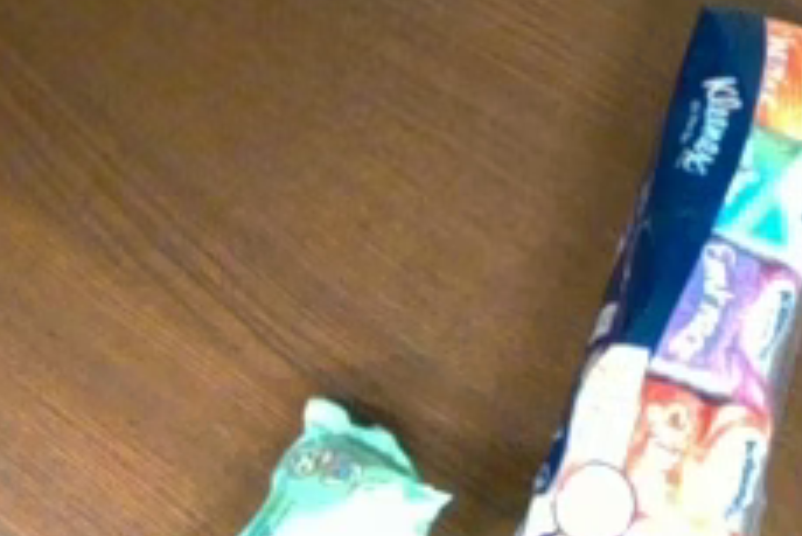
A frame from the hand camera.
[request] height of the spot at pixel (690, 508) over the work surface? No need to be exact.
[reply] It's 6 cm up.
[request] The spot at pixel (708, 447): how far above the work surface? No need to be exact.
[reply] Its height is 6 cm.
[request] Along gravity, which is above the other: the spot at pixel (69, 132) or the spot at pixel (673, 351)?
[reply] The spot at pixel (673, 351) is higher.
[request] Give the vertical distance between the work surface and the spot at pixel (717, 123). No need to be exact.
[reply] It's 6 cm up.
